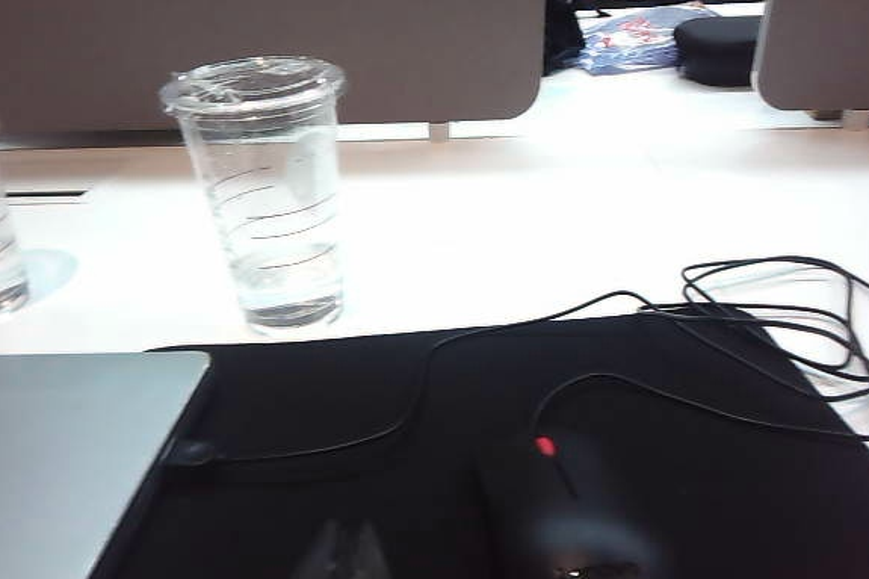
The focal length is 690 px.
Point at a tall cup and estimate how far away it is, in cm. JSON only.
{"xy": [265, 198], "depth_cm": 36.2}
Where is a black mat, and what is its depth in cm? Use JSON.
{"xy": [711, 532], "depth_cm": 26.9}
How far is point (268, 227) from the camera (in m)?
0.373
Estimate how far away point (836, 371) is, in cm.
35.2
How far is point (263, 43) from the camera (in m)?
0.668
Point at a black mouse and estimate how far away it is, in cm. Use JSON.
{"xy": [575, 546], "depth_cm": 23.1}
